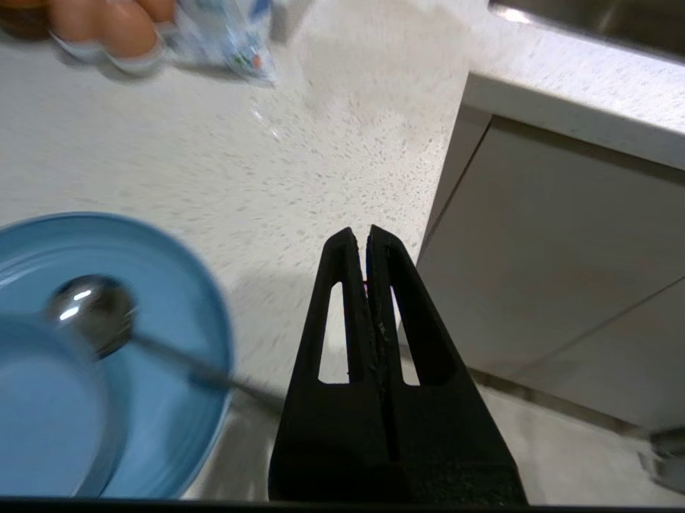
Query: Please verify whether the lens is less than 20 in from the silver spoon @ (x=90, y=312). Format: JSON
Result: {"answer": true}
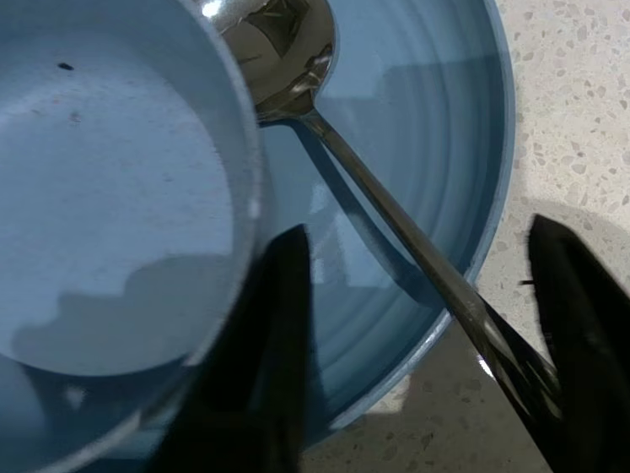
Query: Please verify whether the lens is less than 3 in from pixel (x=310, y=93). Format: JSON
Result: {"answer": false}
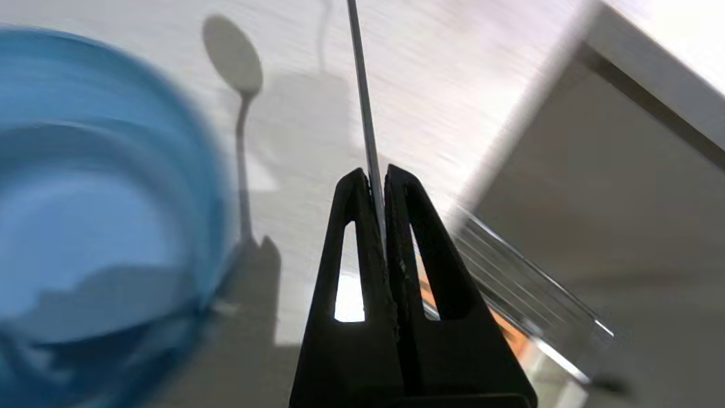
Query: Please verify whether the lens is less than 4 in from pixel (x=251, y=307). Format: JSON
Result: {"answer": false}
